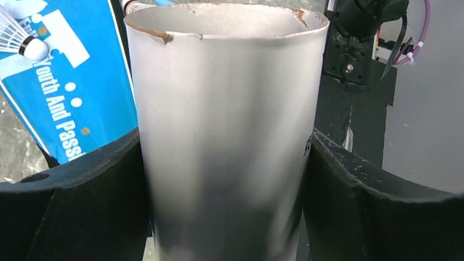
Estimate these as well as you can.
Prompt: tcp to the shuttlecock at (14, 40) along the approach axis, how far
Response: 18.4cm forward.

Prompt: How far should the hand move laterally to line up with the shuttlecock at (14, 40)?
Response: That's 26.7cm left.

